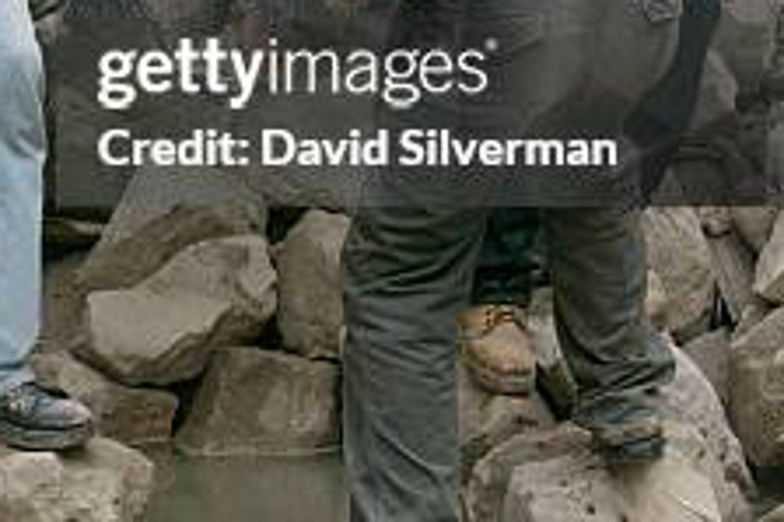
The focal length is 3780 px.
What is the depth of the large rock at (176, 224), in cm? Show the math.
Edges: (79, 272), (263, 198)
Actual size ≈ 39.6 cm
Size in the image = √((263 − 79)² + (272 − 198)²) = 198 px
Distance = focal length × actual size ÷ size in the image = 3780 × 39.6 ÷ 198 = 756.0 cm
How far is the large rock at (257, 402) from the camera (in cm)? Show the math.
Edges: (176, 434), (339, 434)
Actual size ≈ 31.0 cm
Size in the image = 339 − 176 = 163 px
Distance = focal length × actual size ÷ size in the image = 3780 × 31.0 ÷ 163 = 718.9 cm
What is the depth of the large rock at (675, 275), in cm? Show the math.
Edges: (674, 206), (684, 342)
Actual size ≈ 26.8 cm
Size in the image = √((684 − 674)² + (342 − 206)²) = 136 px
Distance = focal length × actual size ÷ size in the image = 3780 × 26.8 ÷ 136 = 744.9 cm
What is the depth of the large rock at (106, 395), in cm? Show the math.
Edges: (39, 373), (175, 426)
Actual size ≈ 27.8 cm
Size in the image = √((175 − 39)² + (426 − 373)²) = 146 px
Distance = focal length × actual size ÷ size in the image = 3780 × 27.8 ÷ 146 = 719.8 cm
